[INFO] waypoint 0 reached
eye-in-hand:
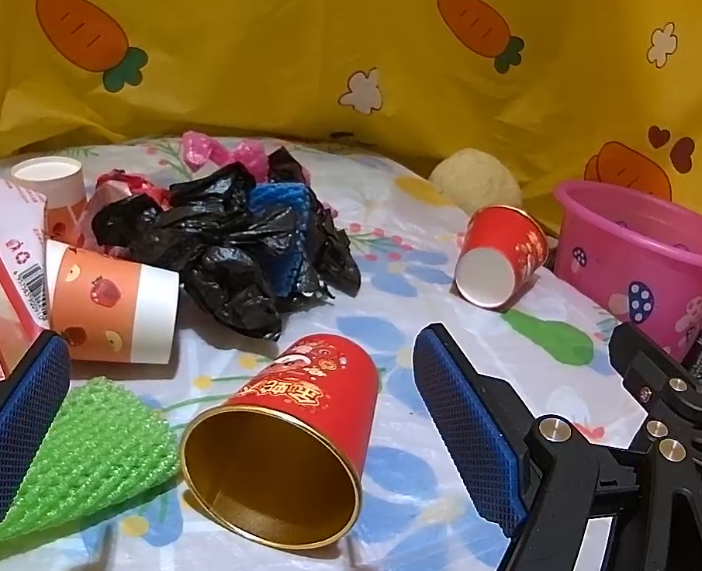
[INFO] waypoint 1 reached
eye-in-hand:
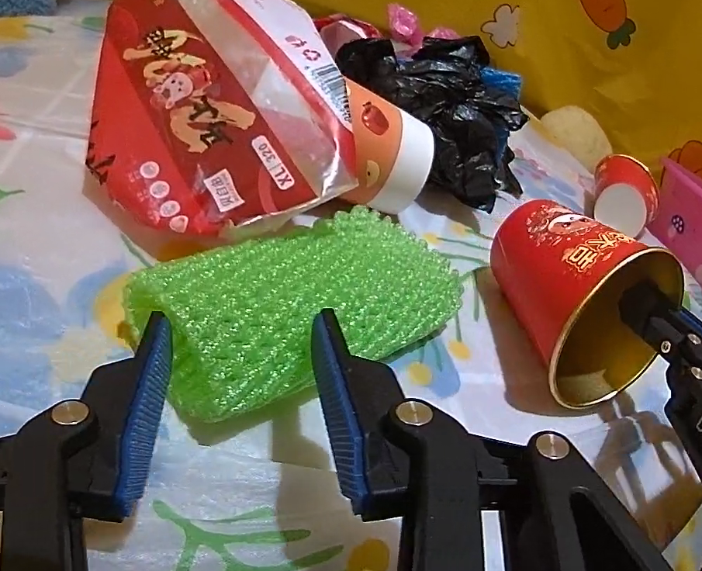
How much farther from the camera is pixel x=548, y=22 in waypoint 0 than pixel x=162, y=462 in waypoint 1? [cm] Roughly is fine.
53
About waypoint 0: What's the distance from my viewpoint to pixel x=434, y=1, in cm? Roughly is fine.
60
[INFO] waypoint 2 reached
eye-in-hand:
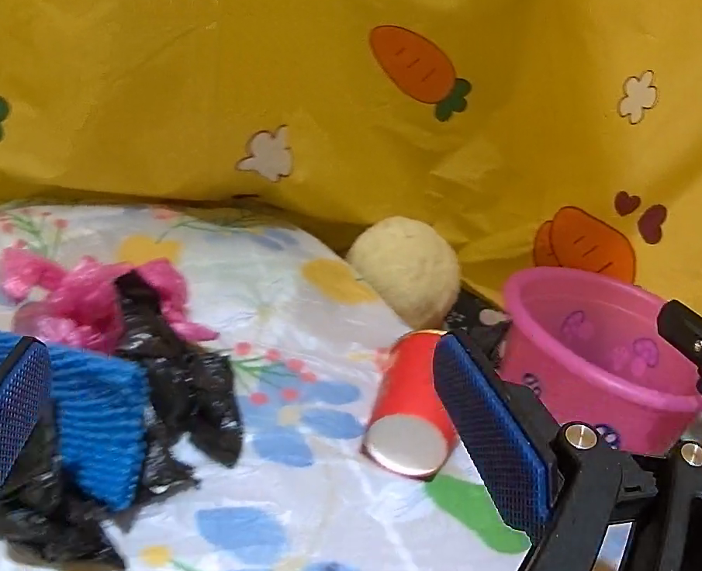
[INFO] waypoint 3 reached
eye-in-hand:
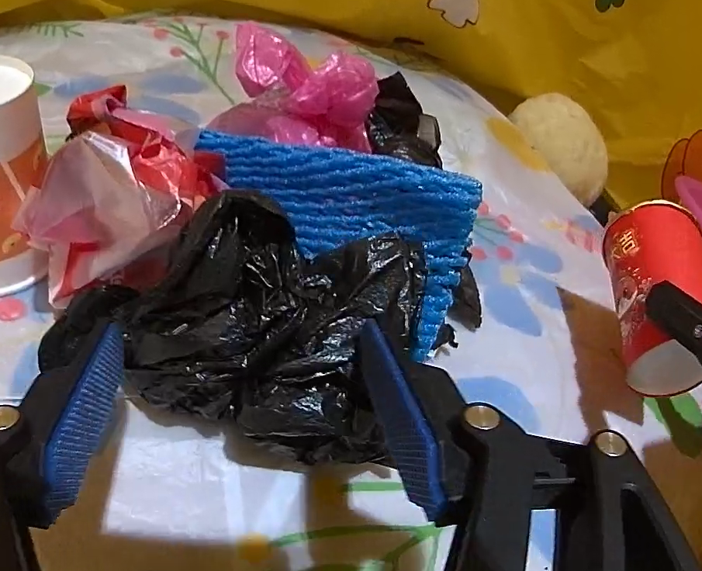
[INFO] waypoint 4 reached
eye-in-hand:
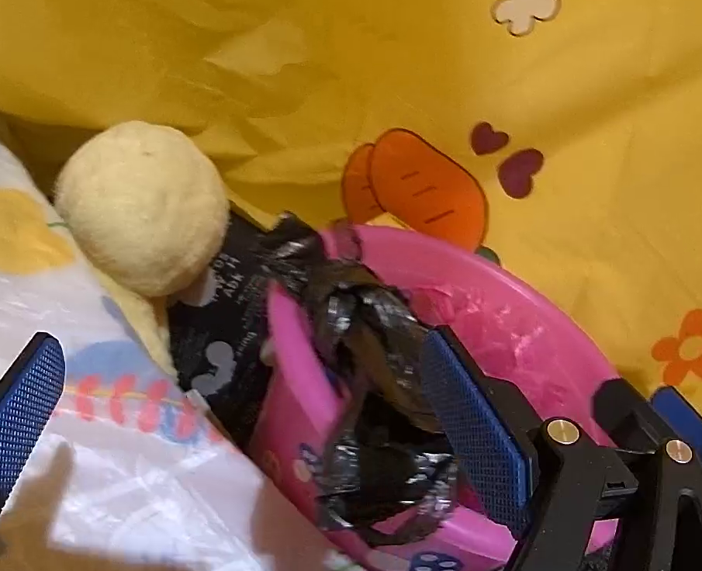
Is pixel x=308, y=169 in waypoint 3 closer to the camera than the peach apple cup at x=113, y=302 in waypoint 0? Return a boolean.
true
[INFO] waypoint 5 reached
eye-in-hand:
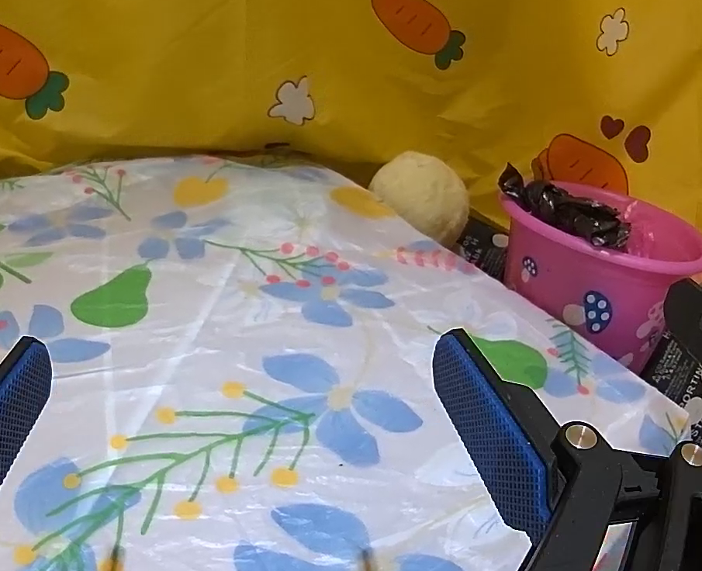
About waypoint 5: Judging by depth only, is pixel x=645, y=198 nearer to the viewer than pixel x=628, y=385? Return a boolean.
false
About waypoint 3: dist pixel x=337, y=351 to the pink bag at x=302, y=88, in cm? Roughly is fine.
12
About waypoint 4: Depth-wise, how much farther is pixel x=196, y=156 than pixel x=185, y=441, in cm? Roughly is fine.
14
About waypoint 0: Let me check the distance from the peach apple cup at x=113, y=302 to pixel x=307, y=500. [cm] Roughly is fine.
13
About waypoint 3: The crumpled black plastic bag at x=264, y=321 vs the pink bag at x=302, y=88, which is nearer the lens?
crumpled black plastic bag
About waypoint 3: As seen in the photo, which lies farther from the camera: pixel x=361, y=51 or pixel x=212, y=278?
pixel x=361, y=51
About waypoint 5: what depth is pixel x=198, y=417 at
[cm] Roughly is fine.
25
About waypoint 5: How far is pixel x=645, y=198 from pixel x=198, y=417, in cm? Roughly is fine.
63
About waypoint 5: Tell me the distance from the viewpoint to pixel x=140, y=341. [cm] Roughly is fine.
29
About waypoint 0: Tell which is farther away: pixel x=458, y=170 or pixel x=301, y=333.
pixel x=458, y=170
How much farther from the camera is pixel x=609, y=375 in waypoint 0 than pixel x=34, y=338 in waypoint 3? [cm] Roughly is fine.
17
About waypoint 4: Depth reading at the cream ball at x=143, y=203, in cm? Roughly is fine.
30
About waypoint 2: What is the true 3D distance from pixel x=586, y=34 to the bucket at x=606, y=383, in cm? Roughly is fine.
48
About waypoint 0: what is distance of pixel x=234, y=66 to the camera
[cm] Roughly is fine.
50
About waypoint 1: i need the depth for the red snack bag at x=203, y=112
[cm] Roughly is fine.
17
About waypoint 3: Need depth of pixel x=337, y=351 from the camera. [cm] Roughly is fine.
13
